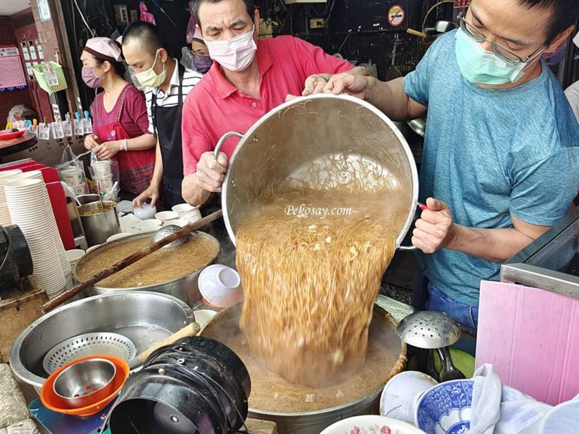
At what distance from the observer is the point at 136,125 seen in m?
3.87

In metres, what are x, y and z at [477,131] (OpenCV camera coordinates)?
(0.64, -0.29, 1.52)

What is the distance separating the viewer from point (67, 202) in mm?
2584

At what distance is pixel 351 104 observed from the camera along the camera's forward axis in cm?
151

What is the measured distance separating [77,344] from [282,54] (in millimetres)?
1631

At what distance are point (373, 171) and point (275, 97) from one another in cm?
67

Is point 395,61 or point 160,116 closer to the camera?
point 160,116

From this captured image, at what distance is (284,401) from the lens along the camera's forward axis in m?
1.49

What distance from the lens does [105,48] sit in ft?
12.5

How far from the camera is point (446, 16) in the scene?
5629mm

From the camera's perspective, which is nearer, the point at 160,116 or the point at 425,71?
the point at 425,71

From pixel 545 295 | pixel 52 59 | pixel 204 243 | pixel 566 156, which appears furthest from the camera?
pixel 52 59

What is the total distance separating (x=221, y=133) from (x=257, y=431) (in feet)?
4.72

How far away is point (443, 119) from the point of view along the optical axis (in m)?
1.63

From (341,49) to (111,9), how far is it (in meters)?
3.42

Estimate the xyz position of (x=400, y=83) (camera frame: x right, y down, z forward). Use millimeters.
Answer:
(485, -583, 1929)

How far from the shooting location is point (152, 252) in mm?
2303

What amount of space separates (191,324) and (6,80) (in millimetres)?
5703

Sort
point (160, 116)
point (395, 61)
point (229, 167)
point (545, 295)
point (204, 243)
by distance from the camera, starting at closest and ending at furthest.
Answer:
point (545, 295) < point (229, 167) < point (204, 243) < point (160, 116) < point (395, 61)

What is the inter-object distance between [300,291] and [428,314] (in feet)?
1.40

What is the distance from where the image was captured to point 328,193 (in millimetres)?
1938

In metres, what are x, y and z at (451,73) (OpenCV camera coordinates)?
(0.59, -0.53, 1.62)
